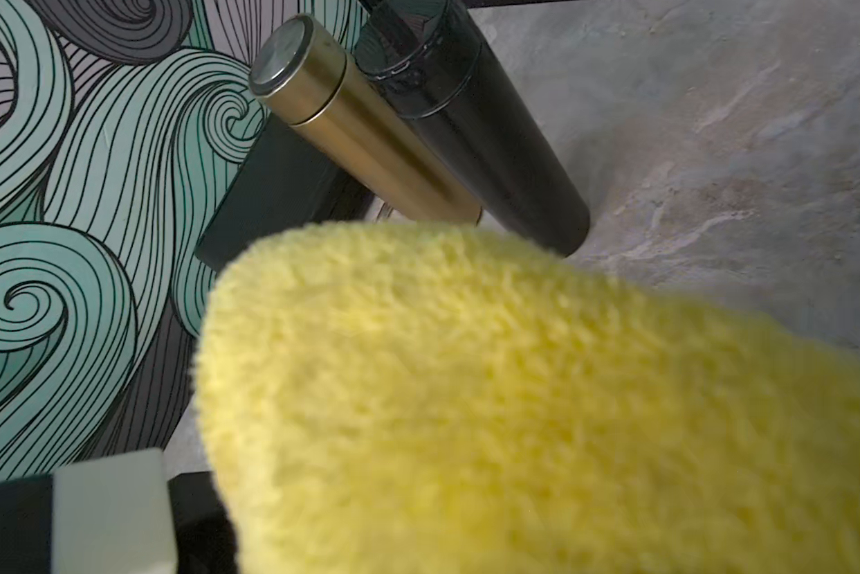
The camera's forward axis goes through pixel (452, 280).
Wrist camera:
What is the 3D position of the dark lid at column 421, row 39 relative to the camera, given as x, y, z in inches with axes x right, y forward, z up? (-1.0, 9.0, 4.2)
